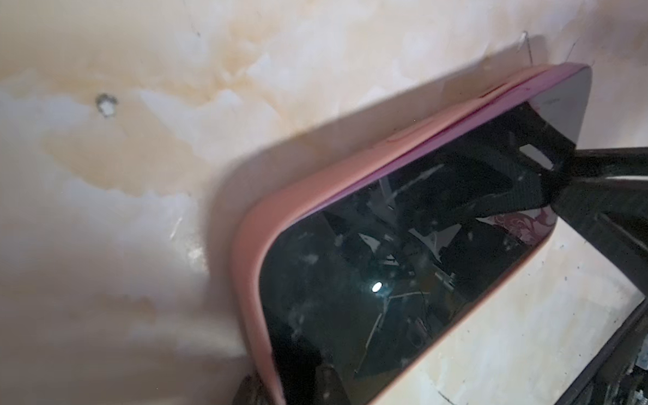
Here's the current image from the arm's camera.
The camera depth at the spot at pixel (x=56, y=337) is 6.3 centimetres.
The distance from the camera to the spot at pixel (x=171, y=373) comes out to 8.1 centimetres.
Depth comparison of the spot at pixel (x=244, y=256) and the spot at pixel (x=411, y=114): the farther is the spot at pixel (x=411, y=114).
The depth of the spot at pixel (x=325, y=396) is 8.4 centimetres.
